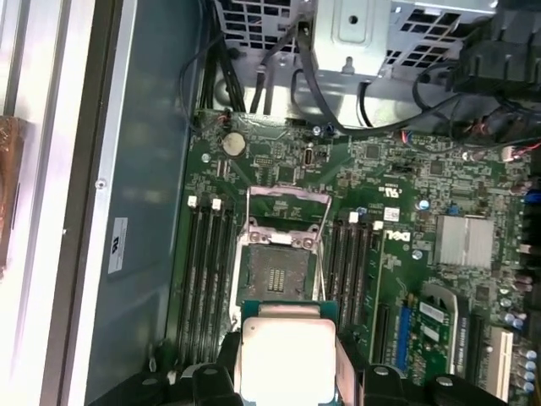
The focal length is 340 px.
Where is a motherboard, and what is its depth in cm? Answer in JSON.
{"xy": [397, 233], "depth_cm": 29.6}
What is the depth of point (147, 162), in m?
0.213
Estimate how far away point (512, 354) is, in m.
0.291
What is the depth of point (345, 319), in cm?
29.0
